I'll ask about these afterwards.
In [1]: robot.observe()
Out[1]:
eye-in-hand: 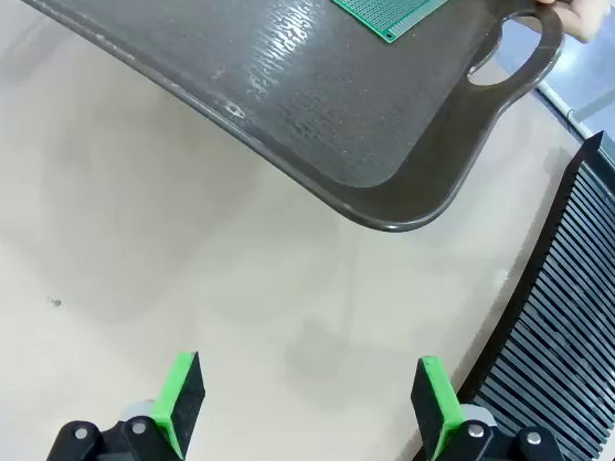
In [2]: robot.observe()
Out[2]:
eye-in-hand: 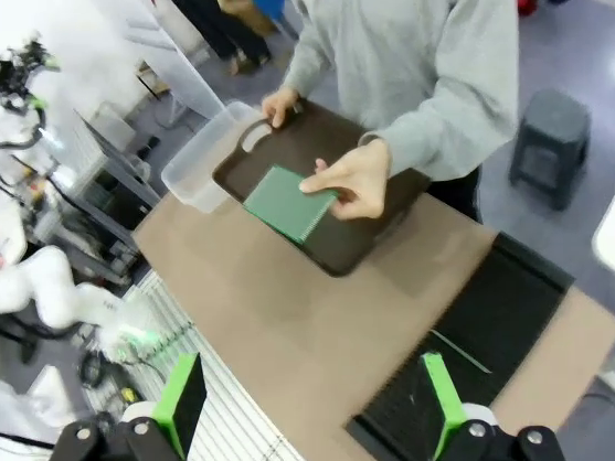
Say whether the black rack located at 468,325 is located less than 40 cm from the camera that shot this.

no

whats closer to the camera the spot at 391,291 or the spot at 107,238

the spot at 391,291

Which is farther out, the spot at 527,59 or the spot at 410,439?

the spot at 527,59

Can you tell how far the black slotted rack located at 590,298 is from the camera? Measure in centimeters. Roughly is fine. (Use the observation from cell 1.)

about 28 cm

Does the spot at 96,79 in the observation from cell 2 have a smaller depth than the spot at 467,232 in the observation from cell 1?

no

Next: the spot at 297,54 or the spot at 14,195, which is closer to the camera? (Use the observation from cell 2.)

the spot at 297,54

